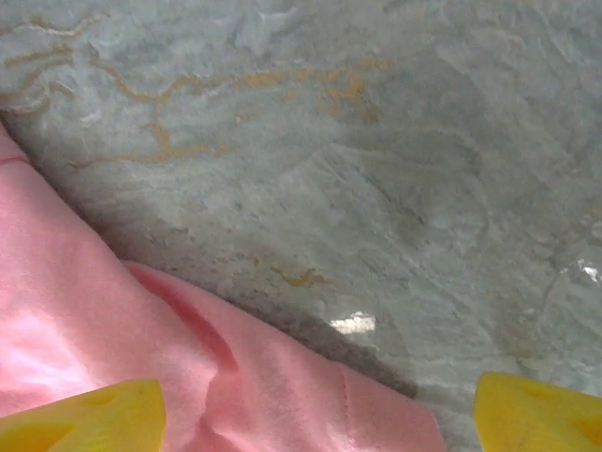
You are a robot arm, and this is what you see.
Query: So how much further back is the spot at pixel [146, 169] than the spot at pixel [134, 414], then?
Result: About 32 millimetres.
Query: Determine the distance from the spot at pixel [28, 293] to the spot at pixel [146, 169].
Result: About 43 millimetres.
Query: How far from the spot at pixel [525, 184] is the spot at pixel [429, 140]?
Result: About 23 millimetres.
